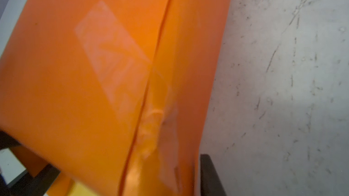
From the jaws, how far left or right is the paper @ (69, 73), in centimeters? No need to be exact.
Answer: left 6
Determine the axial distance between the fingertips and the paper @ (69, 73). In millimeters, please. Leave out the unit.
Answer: 10
